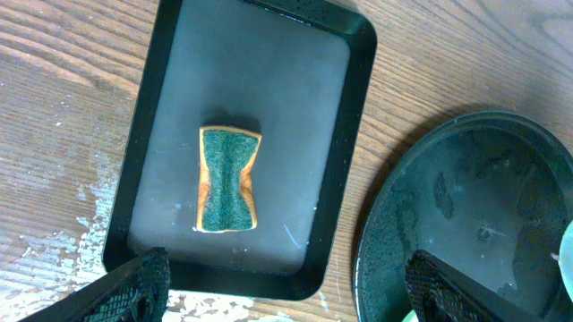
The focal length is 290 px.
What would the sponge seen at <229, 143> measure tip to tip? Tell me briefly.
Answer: Estimated 9.0 cm.
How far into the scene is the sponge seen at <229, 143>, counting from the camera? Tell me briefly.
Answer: The depth is 24.9 cm.
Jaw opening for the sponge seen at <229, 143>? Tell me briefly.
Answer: Just about 4.4 cm.
